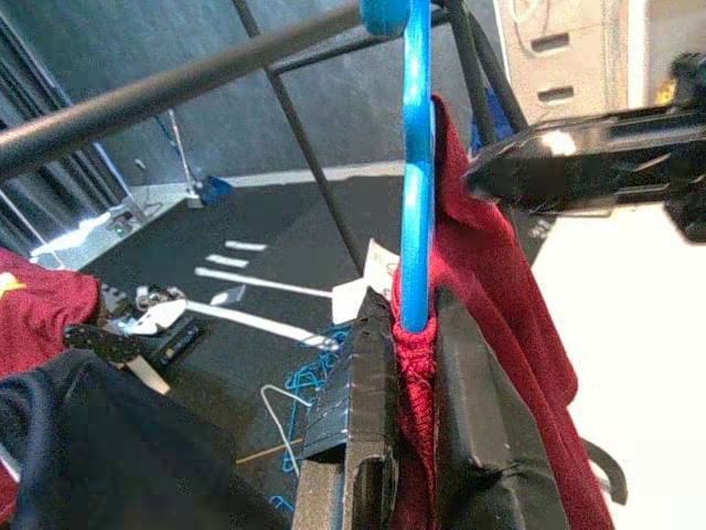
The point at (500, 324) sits 4.9 inches from the camera.
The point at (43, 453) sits 9.4 inches from the camera.
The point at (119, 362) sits 41.1 inches from the camera.
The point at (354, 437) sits 2.4 inches from the camera.
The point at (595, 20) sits 47.8 inches from the camera.
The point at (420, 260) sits 3.3 inches from the camera.
